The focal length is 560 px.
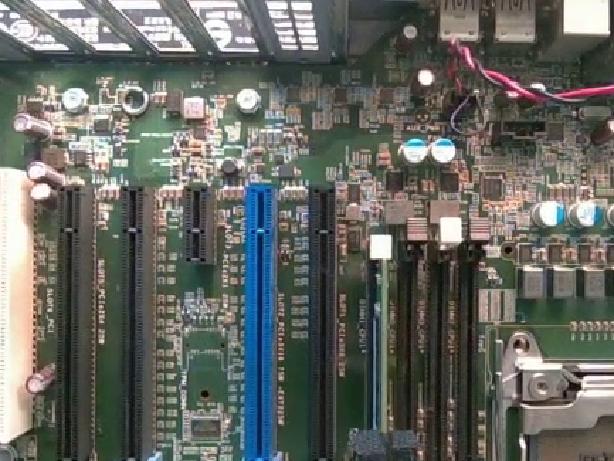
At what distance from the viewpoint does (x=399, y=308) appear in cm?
18.8

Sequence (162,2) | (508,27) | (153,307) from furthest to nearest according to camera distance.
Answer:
(153,307) → (508,27) → (162,2)

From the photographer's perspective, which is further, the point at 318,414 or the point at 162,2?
the point at 318,414

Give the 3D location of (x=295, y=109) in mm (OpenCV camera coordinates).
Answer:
(-4, -41, 193)

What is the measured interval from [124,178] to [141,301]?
0.141 ft

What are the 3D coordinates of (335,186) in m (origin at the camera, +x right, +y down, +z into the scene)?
(0.010, -0.015, 0.191)

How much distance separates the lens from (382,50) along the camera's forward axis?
0.628 feet

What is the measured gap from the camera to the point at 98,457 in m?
0.20

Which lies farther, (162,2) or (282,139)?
(282,139)

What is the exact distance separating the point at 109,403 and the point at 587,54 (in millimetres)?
199

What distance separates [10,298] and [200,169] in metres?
0.07

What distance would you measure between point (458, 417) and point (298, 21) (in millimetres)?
137

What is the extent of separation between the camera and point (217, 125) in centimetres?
19.5

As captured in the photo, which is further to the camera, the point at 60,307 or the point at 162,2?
the point at 60,307

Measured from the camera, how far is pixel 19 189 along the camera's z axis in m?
0.19

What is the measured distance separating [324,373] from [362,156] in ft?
0.24

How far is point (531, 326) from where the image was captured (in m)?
0.19

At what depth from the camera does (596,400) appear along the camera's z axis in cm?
17.7

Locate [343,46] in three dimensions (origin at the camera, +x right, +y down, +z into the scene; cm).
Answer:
(1.2, -5.9, 17.9)

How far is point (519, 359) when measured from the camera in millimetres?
186

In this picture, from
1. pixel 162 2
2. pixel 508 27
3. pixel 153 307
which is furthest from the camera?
pixel 153 307

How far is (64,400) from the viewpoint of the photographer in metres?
0.19

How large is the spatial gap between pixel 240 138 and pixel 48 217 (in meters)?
0.07
